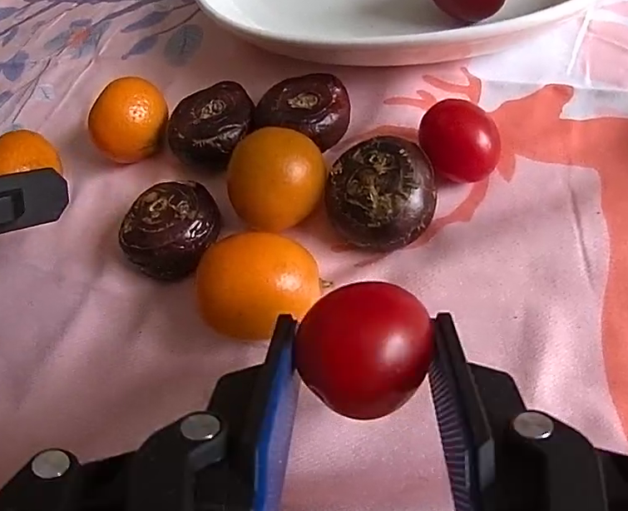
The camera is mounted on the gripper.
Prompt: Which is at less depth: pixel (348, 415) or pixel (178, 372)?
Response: Pixel (348, 415).

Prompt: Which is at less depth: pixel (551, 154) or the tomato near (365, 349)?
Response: The tomato near (365, 349).

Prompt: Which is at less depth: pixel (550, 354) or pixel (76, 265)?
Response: Pixel (550, 354).

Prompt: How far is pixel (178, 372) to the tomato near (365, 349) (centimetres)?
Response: 9.1 cm.

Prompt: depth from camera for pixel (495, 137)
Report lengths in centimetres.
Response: 17.1 cm.

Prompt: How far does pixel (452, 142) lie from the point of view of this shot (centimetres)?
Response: 17.0 cm.

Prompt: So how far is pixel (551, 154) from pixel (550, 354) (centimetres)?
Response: 8.1 cm.

